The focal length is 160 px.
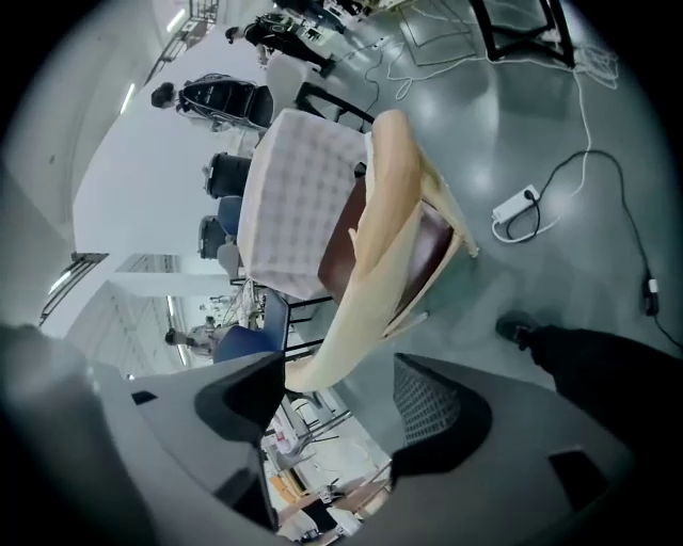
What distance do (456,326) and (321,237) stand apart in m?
0.680

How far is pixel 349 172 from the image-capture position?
59.8cm

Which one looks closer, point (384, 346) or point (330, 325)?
point (384, 346)

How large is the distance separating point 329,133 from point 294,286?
59.9 centimetres

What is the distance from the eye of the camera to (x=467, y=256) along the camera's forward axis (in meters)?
0.549

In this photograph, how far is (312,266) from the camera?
66.4 cm

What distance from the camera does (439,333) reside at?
0.631 metres

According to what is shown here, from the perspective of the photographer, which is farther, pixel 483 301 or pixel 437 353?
pixel 437 353

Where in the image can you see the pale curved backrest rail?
(367, 267)

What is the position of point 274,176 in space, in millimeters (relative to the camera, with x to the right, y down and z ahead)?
(-204, -329, 454)

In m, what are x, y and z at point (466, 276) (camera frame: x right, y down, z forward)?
(0.523, -0.004, 0.552)

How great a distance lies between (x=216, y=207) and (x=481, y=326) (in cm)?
323.5

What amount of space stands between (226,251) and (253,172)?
133.3cm

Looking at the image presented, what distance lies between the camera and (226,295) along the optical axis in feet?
6.459

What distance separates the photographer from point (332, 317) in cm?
119.2

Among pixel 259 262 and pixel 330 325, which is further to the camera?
pixel 330 325

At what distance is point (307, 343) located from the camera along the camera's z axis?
105.8 cm

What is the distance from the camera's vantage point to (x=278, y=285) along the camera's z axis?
60.3cm
